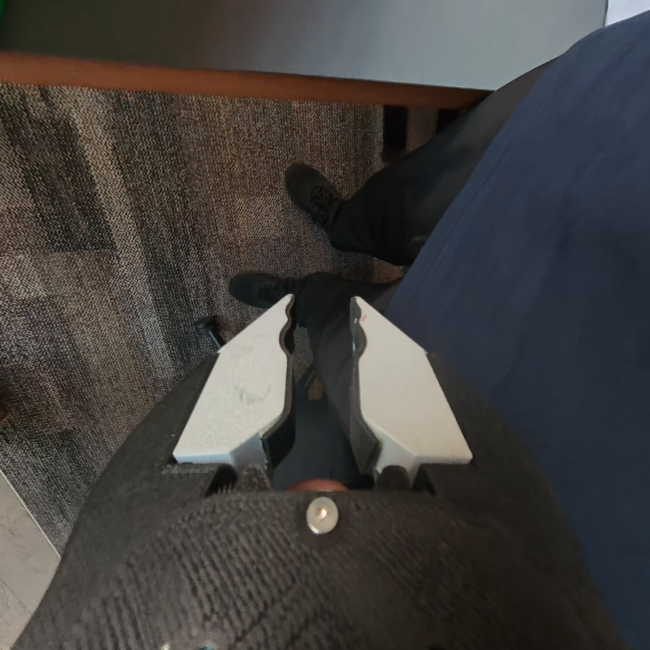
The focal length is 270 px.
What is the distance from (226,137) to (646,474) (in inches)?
35.45

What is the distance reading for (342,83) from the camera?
0.539ft

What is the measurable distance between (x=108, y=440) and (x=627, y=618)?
45.28 inches

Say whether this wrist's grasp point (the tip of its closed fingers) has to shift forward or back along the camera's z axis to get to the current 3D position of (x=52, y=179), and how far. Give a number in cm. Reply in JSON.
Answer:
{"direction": "forward", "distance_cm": 48.3}

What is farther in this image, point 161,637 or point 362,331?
point 362,331

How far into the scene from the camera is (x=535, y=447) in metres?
0.11

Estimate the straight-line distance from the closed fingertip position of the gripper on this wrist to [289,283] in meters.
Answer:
0.66

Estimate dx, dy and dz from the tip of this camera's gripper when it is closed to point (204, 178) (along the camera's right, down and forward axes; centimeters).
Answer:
(-32.1, -37.6, 57.6)

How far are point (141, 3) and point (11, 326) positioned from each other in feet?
3.07

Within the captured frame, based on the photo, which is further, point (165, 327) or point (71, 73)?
point (165, 327)

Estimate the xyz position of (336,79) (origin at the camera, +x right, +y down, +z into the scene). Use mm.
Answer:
(7, -144, 160)

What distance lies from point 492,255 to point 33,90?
3.134ft

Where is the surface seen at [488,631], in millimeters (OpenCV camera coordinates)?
(23, 43, 38)

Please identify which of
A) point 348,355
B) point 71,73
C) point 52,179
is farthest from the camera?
point 52,179

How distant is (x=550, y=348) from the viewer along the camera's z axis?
0.12 meters

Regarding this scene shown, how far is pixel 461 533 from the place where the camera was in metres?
0.05

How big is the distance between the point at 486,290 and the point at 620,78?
96 millimetres

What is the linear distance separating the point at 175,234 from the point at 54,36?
2.312 ft

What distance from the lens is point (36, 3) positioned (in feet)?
0.38

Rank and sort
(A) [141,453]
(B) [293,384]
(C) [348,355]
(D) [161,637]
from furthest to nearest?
1. (C) [348,355]
2. (B) [293,384]
3. (A) [141,453]
4. (D) [161,637]

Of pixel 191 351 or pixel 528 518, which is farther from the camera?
pixel 191 351

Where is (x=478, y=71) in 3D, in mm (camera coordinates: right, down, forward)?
(103, -169, 182)

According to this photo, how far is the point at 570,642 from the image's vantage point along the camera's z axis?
3.7cm

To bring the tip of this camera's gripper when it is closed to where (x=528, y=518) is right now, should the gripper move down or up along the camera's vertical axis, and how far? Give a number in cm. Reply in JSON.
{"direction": "down", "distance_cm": 5.3}

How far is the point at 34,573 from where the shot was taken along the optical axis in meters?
0.94

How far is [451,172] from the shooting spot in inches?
10.28

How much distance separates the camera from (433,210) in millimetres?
305
